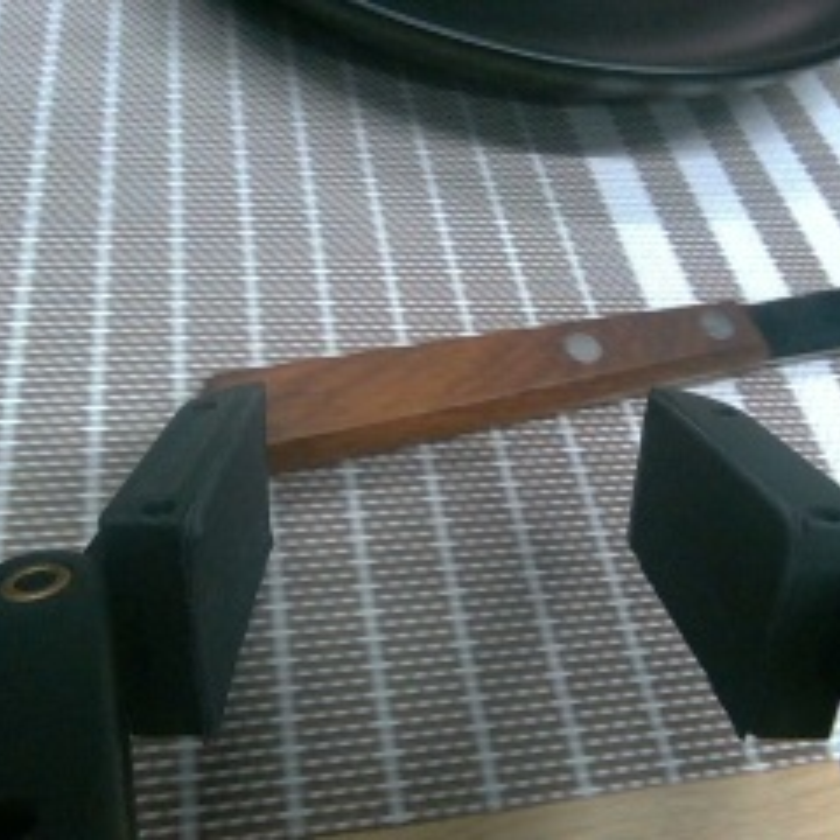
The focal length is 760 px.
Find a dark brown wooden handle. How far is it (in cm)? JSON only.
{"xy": [362, 404], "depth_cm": 12.0}
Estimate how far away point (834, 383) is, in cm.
14.4
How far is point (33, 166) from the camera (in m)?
0.142
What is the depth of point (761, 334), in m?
0.142
